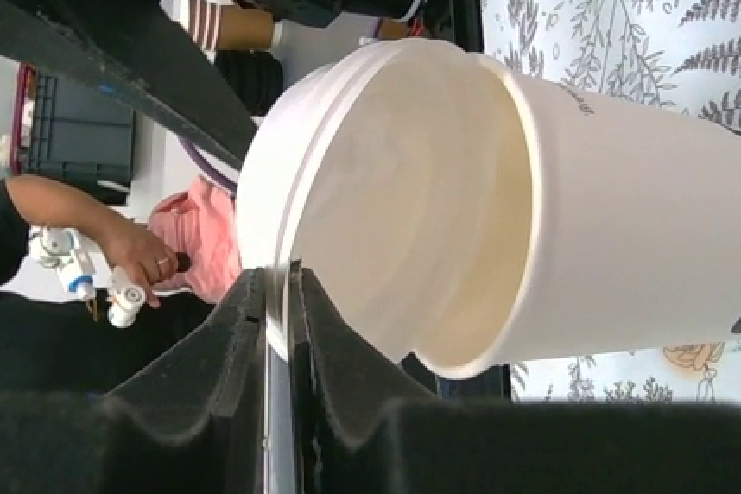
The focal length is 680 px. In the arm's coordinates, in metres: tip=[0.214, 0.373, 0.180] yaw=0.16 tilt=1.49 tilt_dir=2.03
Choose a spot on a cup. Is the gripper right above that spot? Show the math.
Cup: at (646, 221)
Where the gripper would land: (631, 306)
Gap right in the picture: about 0.019 m
Gap up in the picture: about 0.015 m
Picture right, in the arm's axes = (cos(yaw), sin(yaw)) = (cos(0.16), sin(0.16)) = (0.987, 0.159)
Picture up, in the arm's axes = (-sin(yaw), cos(yaw)) = (-0.159, 0.987)
Move = gap right * picture right + gap up * picture up = 0.019 * (0.987, 0.159) + 0.015 * (-0.159, 0.987) = (0.016, 0.018) m
Goal = tip + move = (0.214, 0.373) + (0.016, 0.018) = (0.230, 0.391) m
Distance to move = sqrt(0.016^2 + 0.018^2) = 0.024 m
Lined up (within 0.02 m)? 0.024 >= 0.02, so no
